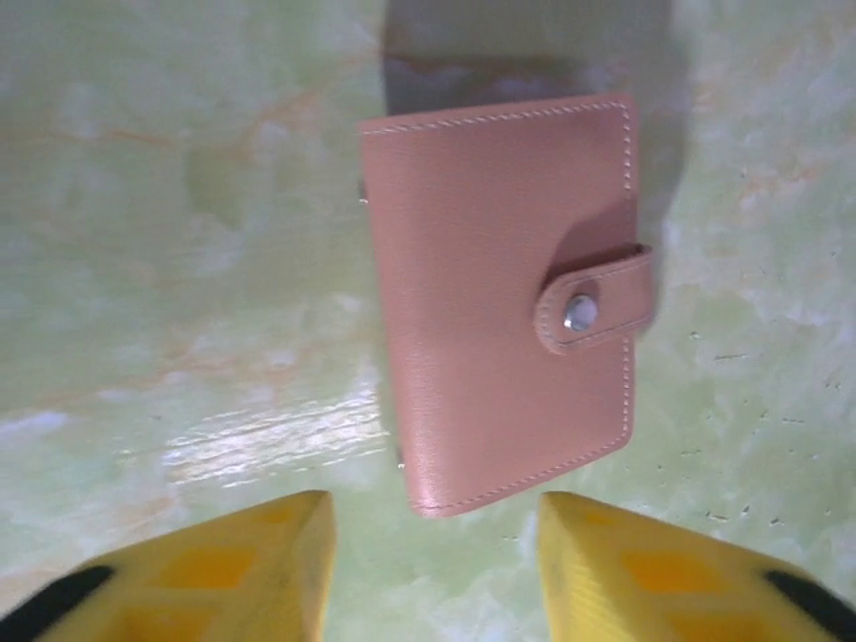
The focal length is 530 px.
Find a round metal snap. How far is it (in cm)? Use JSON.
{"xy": [581, 312], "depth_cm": 13.5}
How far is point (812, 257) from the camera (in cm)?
19.0
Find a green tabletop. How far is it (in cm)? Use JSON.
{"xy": [161, 201], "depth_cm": 12.4}
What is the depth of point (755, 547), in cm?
22.4
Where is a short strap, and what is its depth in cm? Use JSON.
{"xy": [609, 294], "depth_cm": 13.9}
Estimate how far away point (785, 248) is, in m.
0.18
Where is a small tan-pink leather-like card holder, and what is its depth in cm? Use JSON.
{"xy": [502, 302], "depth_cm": 13.1}
